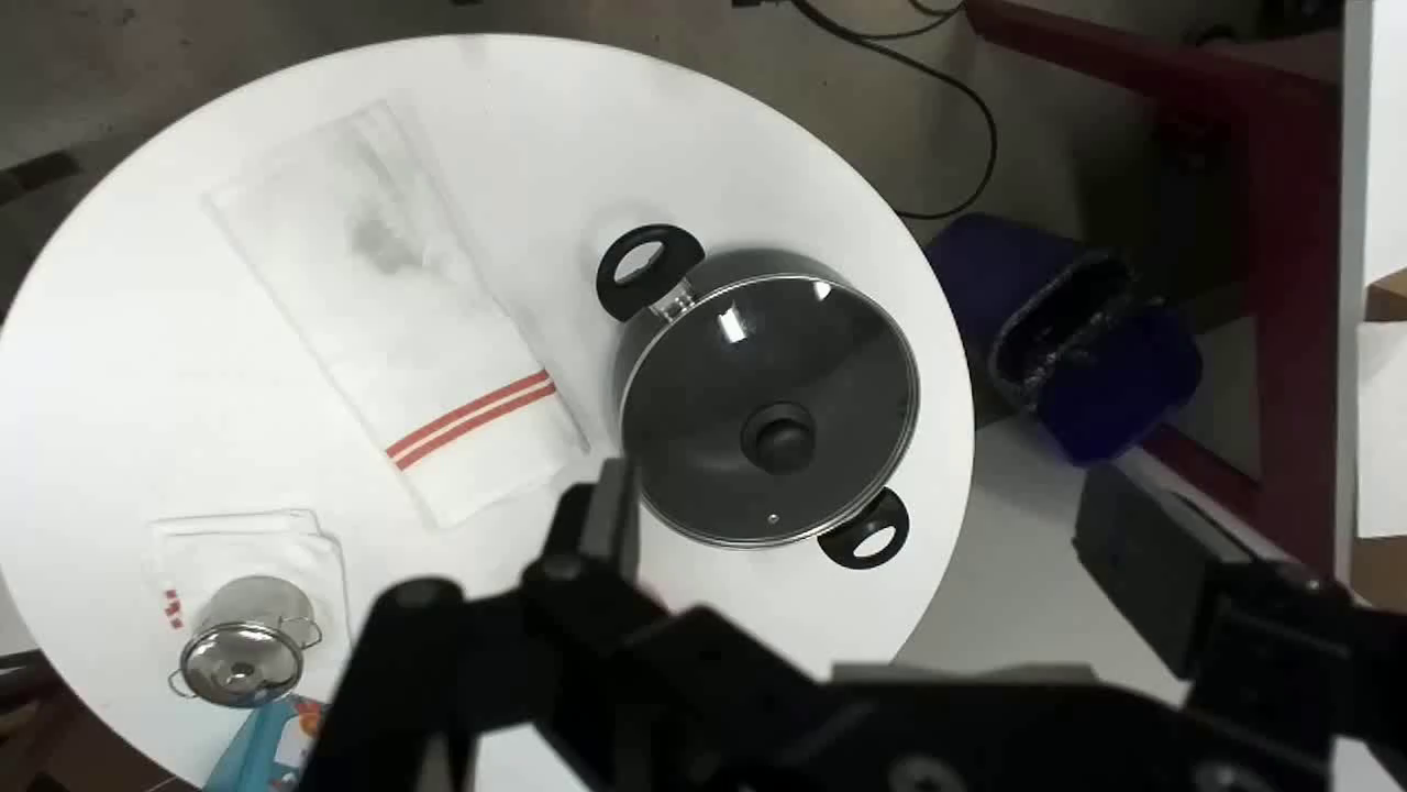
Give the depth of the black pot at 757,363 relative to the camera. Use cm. Around 60.4cm.
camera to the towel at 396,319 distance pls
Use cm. Around 64.6cm.
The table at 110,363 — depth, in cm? Around 62.5cm.
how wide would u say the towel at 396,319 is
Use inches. Around 5.8in.
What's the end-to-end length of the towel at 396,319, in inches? Around 13.0in.
